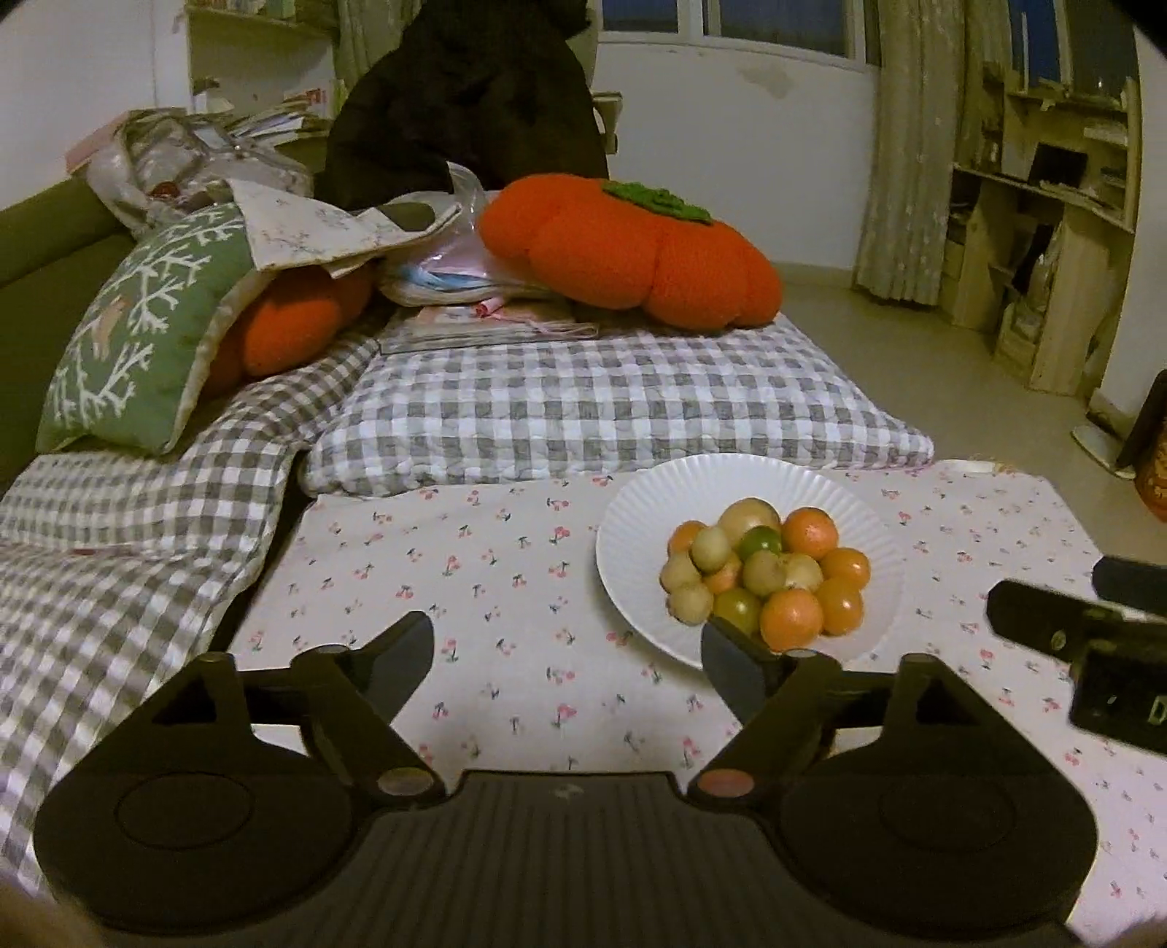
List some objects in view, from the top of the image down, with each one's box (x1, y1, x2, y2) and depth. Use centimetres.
1. black jacket: [317, 0, 608, 211]; 93.9 cm
2. clear plastic bag: [379, 163, 558, 306]; 63.6 cm
3. orange pumpkin cushion: [478, 174, 782, 331]; 50.0 cm
4. green pillow: [37, 204, 272, 454]; 39.1 cm
5. gray checkered cushion: [303, 317, 934, 496]; 47.7 cm
6. white plate: [597, 454, 905, 668]; 37.8 cm
7. orange fruit: [781, 508, 839, 560]; 33.9 cm
8. orange fruit: [667, 520, 706, 556]; 35.7 cm
9. green fruit: [736, 526, 783, 563]; 32.7 cm
10. orange fruit: [819, 547, 871, 590]; 31.1 cm
11. green fruit: [742, 550, 786, 600]; 30.1 cm
12. orange fruit: [703, 553, 743, 596]; 32.7 cm
13. orange fruit: [815, 577, 864, 636]; 28.9 cm
14. orange fruit: [759, 588, 823, 653]; 28.0 cm
15. green fruit: [712, 588, 761, 636]; 30.7 cm

